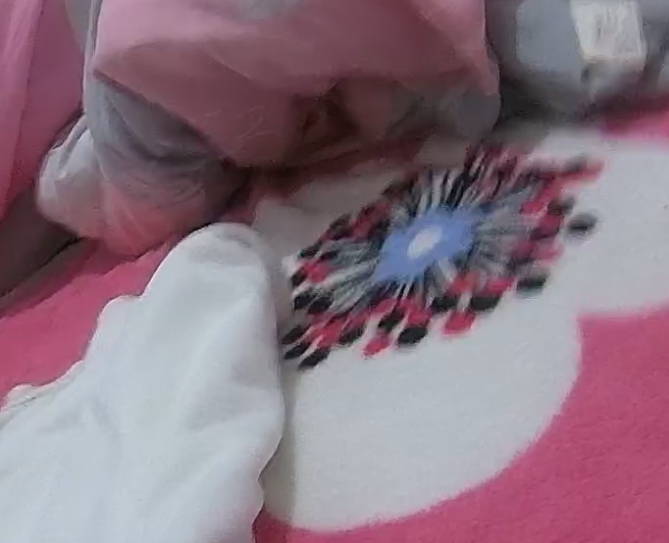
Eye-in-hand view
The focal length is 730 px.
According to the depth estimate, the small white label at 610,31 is 264 mm from the camera.
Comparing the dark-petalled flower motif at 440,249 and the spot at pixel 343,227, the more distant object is the spot at pixel 343,227.
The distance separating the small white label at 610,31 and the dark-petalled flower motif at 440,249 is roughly 114 mm.
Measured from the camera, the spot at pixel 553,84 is 273 mm away.
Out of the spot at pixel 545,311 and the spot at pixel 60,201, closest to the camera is the spot at pixel 545,311.
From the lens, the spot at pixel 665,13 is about 267 mm away.
